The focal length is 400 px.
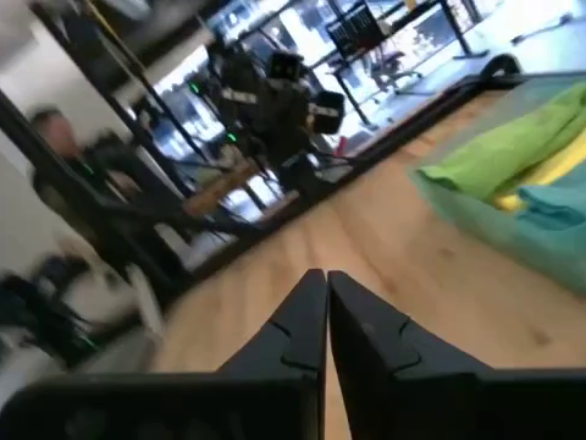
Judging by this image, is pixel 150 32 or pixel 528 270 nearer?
pixel 528 270

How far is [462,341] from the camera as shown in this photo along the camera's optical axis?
305 mm

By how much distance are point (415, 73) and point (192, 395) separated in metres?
5.129

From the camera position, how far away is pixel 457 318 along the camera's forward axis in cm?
32.6

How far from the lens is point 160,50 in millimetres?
4929

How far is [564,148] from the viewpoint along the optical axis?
15.43 inches

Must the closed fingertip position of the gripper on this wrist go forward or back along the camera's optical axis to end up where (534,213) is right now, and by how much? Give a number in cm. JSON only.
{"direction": "forward", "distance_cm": 19.4}

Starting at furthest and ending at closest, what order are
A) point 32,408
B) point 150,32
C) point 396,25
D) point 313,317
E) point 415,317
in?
point 150,32, point 396,25, point 415,317, point 313,317, point 32,408

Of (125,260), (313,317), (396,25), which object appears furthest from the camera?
(396,25)

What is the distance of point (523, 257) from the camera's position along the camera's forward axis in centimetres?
31.7

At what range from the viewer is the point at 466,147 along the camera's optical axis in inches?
16.61

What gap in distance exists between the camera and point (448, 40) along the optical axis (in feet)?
14.794

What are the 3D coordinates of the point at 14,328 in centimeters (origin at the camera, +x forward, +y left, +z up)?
(74.6, 52.4, -20.3)

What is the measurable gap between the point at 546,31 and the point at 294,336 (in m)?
4.468

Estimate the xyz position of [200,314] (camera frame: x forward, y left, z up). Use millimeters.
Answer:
(670, 155, -159)

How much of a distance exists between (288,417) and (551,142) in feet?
1.458

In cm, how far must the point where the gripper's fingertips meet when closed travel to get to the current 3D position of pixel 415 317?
27.6

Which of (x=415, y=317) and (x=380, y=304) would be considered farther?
(x=415, y=317)

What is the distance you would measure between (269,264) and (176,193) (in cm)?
152.4

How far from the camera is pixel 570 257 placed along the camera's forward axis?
25.2cm

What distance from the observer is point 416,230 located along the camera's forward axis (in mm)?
475

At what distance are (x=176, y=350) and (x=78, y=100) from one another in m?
4.837

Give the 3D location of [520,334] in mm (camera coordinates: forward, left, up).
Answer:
(280, -162, -81)

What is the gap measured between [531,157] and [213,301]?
52.4cm

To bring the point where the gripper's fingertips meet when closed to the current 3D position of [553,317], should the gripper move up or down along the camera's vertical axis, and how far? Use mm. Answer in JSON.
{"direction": "down", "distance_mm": 50}

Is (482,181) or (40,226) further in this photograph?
(40,226)

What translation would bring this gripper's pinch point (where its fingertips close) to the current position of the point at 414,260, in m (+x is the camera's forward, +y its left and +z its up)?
(0.318, -0.119, -0.026)
